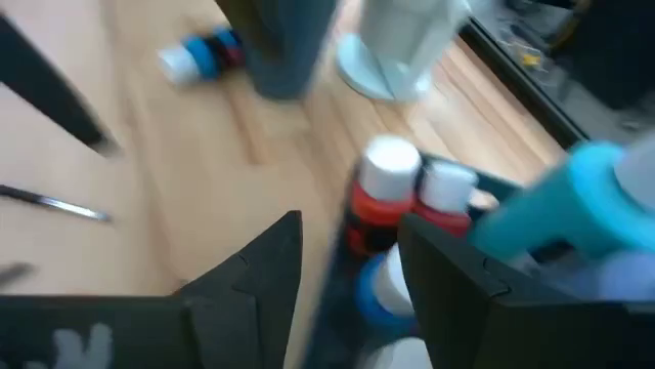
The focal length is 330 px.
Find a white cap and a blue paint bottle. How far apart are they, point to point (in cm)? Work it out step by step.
White cap: pixel (392, 158), depth: about 16.0 cm
Blue paint bottle: pixel (585, 209), depth: about 12.2 cm
Gap in the image plane: about 6.8 cm
Depth gap = 16.0 - 12.2 = 3.8 cm
Straight-line distance = sqrt(gap in the image plane^2 + depth gap^2) = sqrt(6.8^2 + 3.8^2) = 7.8 cm
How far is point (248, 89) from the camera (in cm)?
30.5
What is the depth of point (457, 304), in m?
0.070
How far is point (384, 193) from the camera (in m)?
0.168
